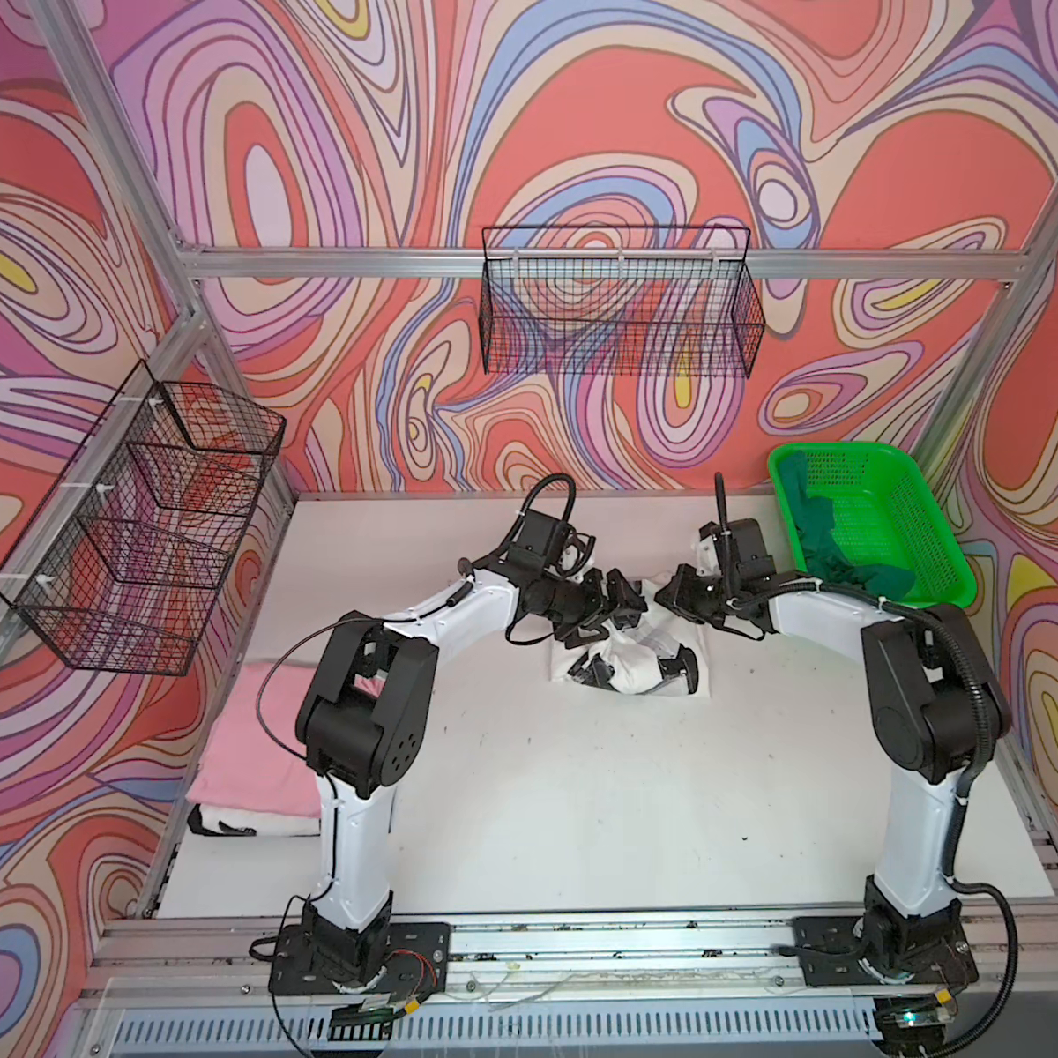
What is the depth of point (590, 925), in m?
0.78
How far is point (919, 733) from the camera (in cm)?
53.4
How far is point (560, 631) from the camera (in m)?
0.89
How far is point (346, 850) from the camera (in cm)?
58.7
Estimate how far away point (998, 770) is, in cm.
90.3
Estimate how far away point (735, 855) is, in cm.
82.6
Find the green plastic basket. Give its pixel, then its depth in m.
(886, 507), 1.211 m
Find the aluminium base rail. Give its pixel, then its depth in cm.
(653, 964), 75.0 cm
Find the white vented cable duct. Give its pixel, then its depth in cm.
(814, 1027), 70.9 cm
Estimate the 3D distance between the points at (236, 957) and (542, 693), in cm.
48.7
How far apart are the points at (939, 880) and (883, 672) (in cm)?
23.7
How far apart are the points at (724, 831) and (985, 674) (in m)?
0.41
